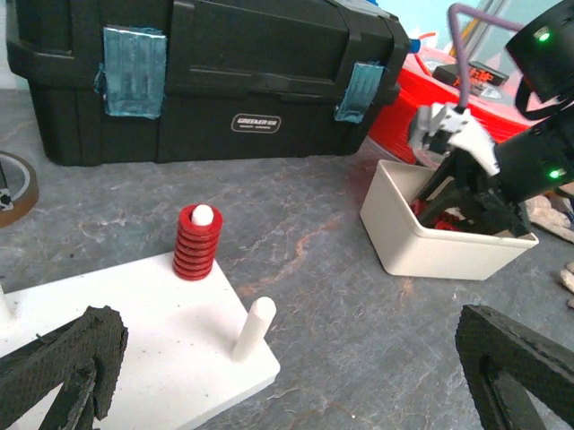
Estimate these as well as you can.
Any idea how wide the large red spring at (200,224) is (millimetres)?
29 mm
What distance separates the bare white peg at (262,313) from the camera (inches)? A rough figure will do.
8 in
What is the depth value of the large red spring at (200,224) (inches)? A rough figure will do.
9 in
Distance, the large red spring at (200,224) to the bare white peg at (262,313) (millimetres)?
81 mm
